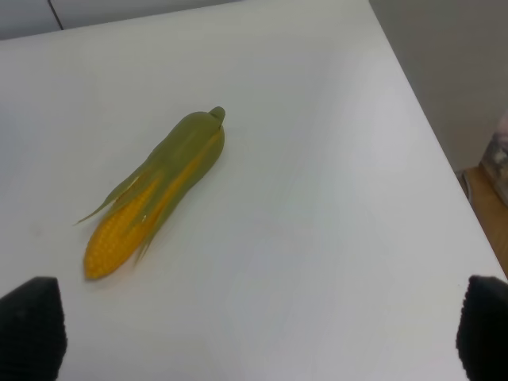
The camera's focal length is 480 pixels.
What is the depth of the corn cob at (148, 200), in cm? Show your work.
Physical size ≈ 17.1 cm
Edges: (84, 264), (223, 128)
Size in pixels = √((223 - 84)² + (264 - 128)²) = 194 px
Distance from the camera = focal length × physical size / size in pixels = 480 × 17.1 / 194 = 42.3 cm
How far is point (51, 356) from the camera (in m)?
0.11
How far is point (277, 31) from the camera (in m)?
0.59
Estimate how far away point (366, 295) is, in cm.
37.7
